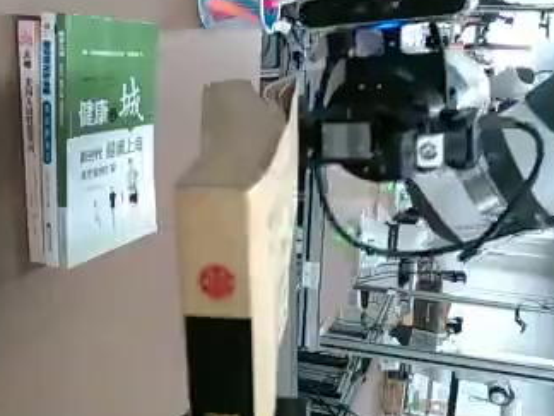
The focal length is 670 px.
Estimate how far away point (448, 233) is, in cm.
49.7
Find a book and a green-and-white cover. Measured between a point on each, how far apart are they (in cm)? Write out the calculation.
Book: at (26, 26), depth ≈ 58.9 cm
Green-and-white cover: at (105, 103), depth ≈ 66.1 cm
Offset across the image ≈ 7.7 cm
Depth offset = 66.1 - 58.9 = 7.2 cm
Distance = √(offset across the image² + depth offset²) = √(7.7² + 7.2²) = 10.5 cm
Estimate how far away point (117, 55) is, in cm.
66.8
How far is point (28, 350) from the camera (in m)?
0.657
